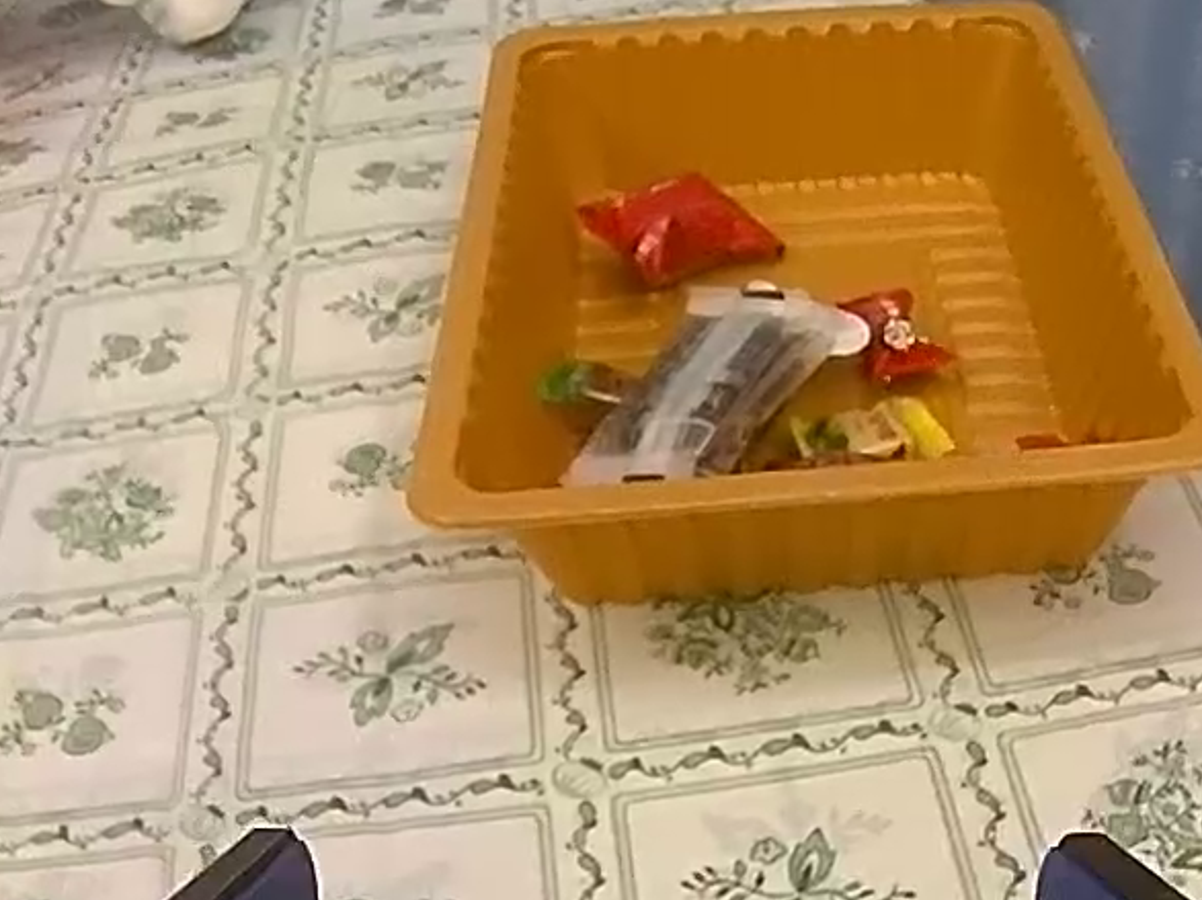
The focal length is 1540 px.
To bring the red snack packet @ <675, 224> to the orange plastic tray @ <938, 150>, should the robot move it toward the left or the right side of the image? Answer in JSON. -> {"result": "right"}
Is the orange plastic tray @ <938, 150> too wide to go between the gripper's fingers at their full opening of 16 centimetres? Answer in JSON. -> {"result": true}
